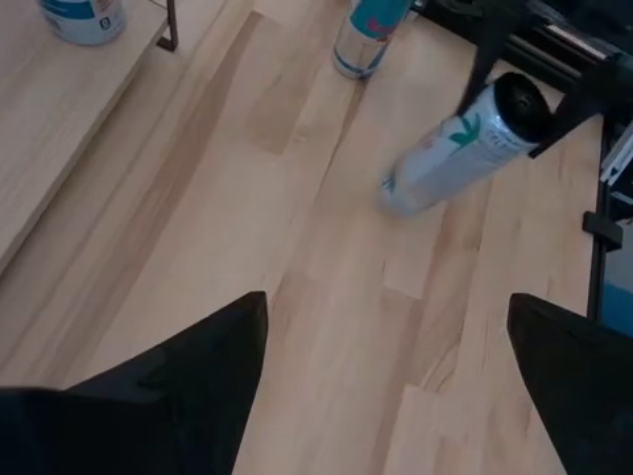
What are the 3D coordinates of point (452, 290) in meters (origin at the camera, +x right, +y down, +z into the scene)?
(0.141, 0.055, 0.427)

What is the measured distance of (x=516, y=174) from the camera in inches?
19.33

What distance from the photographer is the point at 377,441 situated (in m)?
0.368

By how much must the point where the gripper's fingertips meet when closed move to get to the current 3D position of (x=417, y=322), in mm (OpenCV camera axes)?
(78, 63, 300)

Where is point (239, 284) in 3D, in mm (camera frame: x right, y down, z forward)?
(-66, 41, 382)

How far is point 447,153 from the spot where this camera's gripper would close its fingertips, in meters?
0.246

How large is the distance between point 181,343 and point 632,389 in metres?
0.074

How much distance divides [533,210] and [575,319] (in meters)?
0.450

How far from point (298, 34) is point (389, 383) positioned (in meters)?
0.379

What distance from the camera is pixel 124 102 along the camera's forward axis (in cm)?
40.8

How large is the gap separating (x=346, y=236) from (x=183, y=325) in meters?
0.166

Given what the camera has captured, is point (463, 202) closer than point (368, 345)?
No

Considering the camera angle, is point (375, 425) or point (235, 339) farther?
point (375, 425)

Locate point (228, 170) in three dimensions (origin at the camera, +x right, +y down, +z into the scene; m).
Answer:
(-0.081, -0.062, 0.411)

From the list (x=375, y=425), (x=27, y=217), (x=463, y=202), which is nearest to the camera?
(x=27, y=217)

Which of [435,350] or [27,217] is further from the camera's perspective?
[435,350]

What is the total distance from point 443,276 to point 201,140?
27.3 centimetres

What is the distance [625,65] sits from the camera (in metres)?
0.247

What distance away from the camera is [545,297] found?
17.73 inches

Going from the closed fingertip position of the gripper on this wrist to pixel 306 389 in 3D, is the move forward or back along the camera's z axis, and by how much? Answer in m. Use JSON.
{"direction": "forward", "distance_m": 0.260}

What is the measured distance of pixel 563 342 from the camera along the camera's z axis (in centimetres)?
8.0

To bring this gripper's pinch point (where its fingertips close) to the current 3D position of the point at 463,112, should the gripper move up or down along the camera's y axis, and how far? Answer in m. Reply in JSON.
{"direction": "up", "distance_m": 0.111}

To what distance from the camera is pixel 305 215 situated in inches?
16.33

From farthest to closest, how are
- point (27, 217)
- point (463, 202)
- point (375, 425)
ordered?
point (463, 202), point (375, 425), point (27, 217)

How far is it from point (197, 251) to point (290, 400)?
0.151 meters

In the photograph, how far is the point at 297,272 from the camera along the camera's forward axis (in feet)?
1.301

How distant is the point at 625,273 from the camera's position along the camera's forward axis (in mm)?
1627
